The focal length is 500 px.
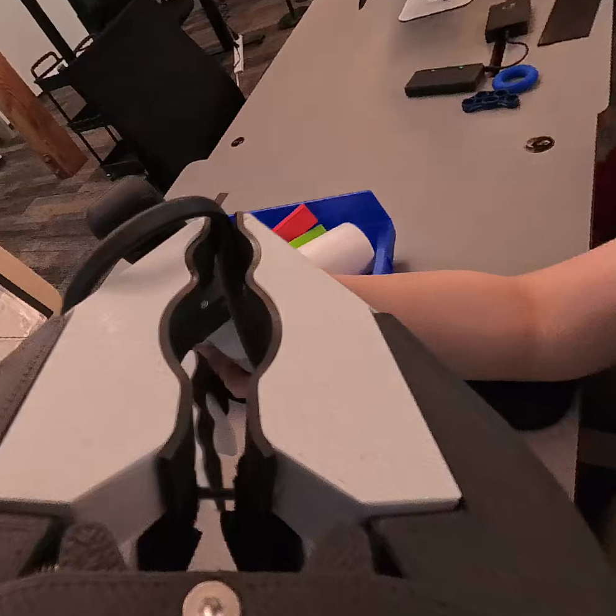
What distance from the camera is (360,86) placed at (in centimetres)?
107.9

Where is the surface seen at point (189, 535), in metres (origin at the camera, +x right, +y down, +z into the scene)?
(-0.130, 0.235, 0.533)

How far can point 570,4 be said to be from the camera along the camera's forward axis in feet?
3.206

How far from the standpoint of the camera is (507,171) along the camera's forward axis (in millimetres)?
722

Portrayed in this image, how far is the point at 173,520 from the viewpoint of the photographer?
20.63 inches

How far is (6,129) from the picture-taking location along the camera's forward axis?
14.279 ft

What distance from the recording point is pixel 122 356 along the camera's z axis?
8.3 centimetres

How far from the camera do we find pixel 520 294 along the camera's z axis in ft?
1.550

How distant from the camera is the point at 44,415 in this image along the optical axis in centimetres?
7.2

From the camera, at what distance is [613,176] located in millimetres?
1303

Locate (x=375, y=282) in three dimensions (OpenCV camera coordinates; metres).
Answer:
(0.053, -0.024, 0.444)

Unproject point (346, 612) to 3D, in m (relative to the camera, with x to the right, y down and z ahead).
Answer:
(0.003, 0.030, 0.054)
